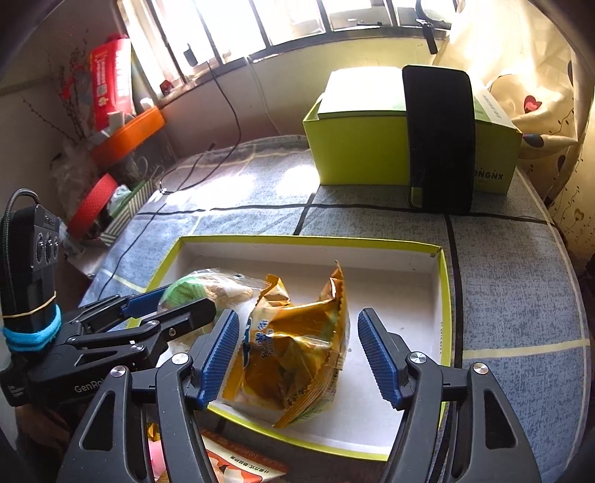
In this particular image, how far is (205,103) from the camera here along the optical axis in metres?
0.490

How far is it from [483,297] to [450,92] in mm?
195

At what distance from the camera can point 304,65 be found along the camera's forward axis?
367 mm

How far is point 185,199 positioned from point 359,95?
1.154 ft

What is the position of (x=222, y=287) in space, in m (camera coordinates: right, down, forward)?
(-0.052, 0.024, 0.154)

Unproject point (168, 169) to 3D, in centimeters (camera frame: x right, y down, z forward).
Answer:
(-41.0, -26.3, 61.1)

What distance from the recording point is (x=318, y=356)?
0.341 ft

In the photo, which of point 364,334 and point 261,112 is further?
point 261,112

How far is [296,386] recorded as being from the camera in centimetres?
10.5

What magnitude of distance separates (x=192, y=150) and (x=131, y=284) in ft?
1.657

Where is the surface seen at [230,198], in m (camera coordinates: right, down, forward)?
(-0.104, -0.084, 0.340)

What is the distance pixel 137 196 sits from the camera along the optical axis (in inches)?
19.05

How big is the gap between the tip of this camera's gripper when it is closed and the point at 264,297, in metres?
0.025

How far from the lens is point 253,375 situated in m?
0.114

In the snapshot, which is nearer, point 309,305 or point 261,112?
point 309,305

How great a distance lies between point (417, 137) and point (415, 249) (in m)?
0.121

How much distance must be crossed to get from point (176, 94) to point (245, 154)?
1.226ft

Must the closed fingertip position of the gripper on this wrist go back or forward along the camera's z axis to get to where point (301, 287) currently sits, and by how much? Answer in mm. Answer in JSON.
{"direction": "forward", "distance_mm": 72}

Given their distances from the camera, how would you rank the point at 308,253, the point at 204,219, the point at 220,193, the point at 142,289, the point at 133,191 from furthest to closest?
the point at 133,191 > the point at 220,193 > the point at 204,219 > the point at 142,289 > the point at 308,253

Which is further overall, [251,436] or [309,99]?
[309,99]

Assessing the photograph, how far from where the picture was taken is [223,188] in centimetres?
37.3

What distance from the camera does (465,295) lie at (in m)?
0.150

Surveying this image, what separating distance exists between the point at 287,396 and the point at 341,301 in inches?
2.42

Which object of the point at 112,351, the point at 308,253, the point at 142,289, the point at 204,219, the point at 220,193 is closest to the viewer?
the point at 112,351

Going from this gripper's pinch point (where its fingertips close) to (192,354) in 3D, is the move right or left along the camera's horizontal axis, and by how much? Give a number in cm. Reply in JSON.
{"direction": "left", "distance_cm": 4.4}

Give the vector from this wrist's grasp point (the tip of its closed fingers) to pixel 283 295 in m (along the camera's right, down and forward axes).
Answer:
(-0.010, -0.009, 0.015)

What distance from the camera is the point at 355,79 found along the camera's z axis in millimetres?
241
